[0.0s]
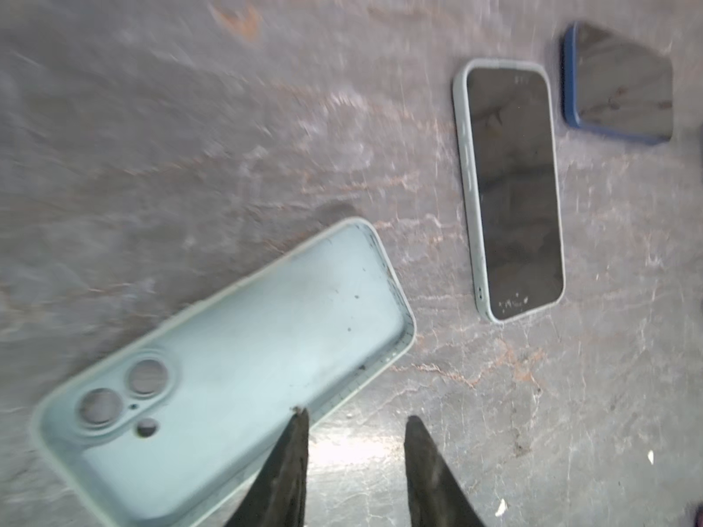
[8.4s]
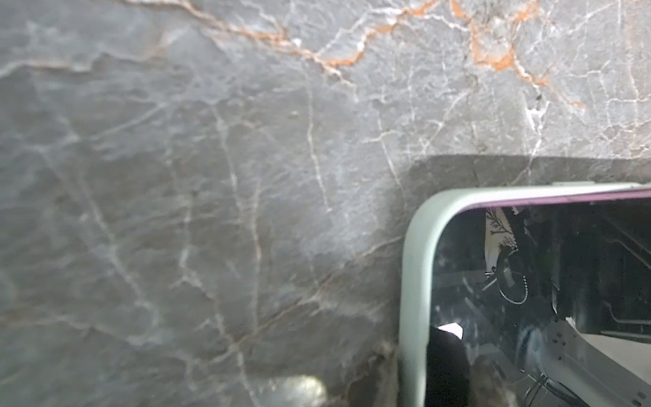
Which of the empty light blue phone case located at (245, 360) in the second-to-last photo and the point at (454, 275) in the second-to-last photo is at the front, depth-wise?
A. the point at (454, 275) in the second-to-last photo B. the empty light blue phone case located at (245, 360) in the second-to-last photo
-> B. the empty light blue phone case located at (245, 360) in the second-to-last photo
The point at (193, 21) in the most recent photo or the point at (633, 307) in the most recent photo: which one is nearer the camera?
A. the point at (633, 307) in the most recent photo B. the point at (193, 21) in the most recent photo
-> B. the point at (193, 21) in the most recent photo
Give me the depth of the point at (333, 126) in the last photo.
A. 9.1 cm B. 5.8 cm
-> A. 9.1 cm
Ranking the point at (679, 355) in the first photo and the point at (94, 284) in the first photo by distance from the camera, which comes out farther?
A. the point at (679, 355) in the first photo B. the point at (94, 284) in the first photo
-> A. the point at (679, 355) in the first photo
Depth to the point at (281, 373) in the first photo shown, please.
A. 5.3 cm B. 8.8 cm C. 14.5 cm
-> C. 14.5 cm
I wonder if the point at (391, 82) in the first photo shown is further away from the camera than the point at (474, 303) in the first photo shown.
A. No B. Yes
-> A. No
